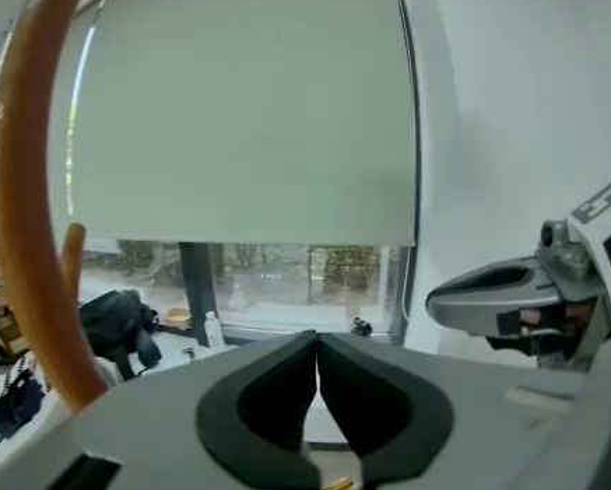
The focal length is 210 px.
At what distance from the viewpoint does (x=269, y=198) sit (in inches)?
29.61

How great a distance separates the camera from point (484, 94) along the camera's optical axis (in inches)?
14.68

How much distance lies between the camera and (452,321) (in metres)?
0.136

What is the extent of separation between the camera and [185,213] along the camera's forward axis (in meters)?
0.809

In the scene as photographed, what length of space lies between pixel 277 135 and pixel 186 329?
103.7 cm

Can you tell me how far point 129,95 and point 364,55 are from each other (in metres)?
1.096

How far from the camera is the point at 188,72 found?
0.665m

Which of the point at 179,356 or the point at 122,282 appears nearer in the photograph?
the point at 179,356

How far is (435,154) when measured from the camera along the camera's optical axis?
59.9cm

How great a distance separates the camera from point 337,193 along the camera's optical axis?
2.369 ft

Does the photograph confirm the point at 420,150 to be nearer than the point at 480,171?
No

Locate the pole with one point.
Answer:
(27, 195)

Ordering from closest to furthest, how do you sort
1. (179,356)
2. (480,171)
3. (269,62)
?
1. (480,171)
2. (269,62)
3. (179,356)

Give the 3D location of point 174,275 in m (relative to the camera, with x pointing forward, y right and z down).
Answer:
(1.163, -0.789, 0.191)

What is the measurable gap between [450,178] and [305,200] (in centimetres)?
48.6

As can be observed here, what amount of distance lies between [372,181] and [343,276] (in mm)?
475

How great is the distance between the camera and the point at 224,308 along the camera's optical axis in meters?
1.114

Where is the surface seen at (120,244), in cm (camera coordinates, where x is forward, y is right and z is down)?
(119.1, -126.2, 1.9)
